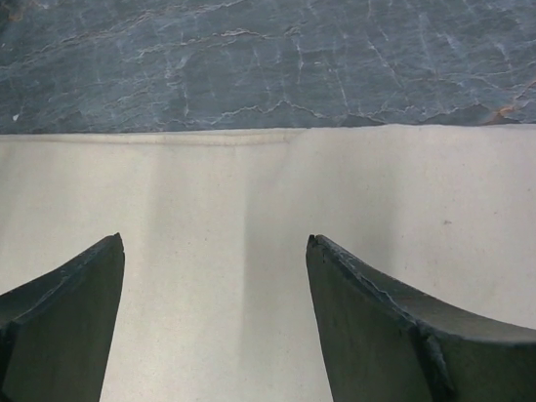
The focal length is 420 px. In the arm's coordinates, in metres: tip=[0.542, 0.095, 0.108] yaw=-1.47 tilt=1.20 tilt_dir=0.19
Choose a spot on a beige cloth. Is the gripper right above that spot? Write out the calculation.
Beige cloth: pixel (486, 213)
Where the gripper would land: (249, 273)
Gap right in the image ≈ 0.123 m
Gap up in the image ≈ 0.027 m
Image right, in the arm's axes = (cos(yaw), sin(yaw)) = (cos(-1.47), sin(-1.47)) = (0.101, -0.995)
Image up, in the arm's axes = (-sin(yaw), cos(yaw)) = (0.995, 0.101)
Move = gap right × image right + gap up × image up = 0.123 × (0.101, -0.995) + 0.027 × (0.995, 0.101) = (0.039, -0.120) m
Goal = tip + move = (0.542, 0.095) + (0.039, -0.120) = (0.581, -0.025) m
Distance to move = √(0.039² + (-0.120)²) = 0.126 m
Lined up (within 0.02 m)? 0.126 ≥ 0.02, so no
